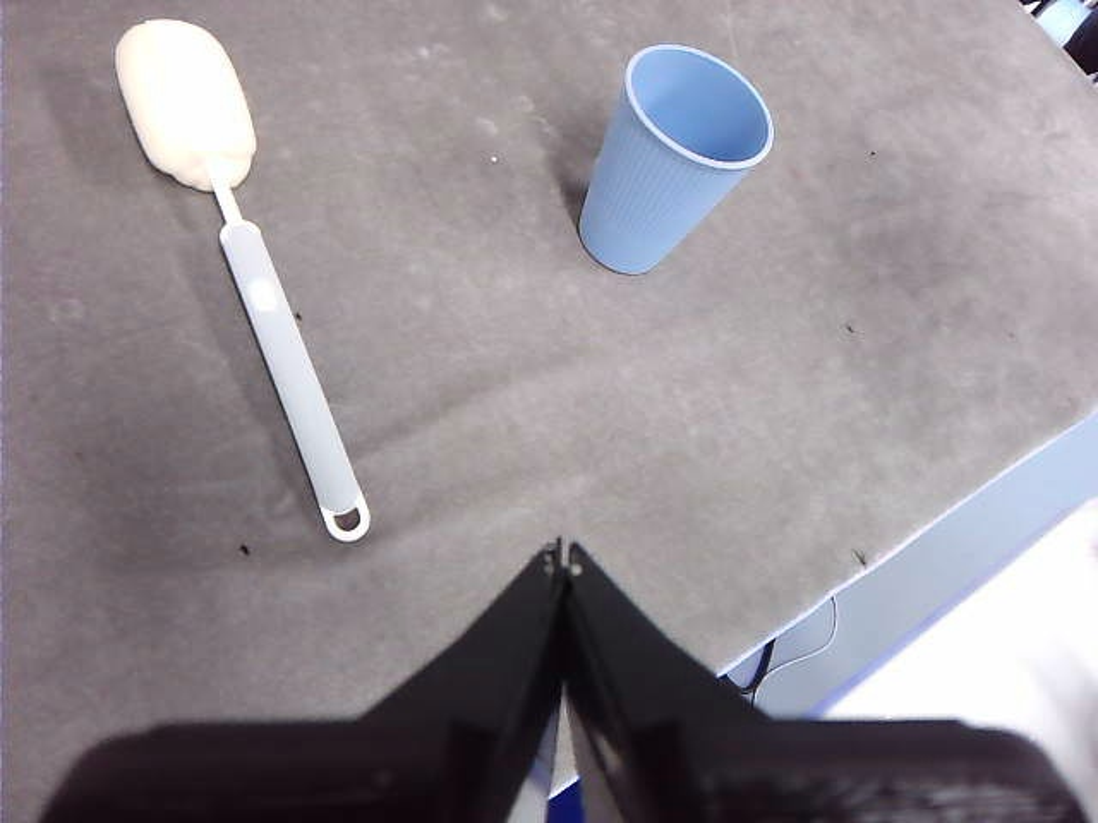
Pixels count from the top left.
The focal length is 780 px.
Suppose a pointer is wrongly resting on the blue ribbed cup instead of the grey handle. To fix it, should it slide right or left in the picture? Left
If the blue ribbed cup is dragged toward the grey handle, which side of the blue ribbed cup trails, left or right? Right
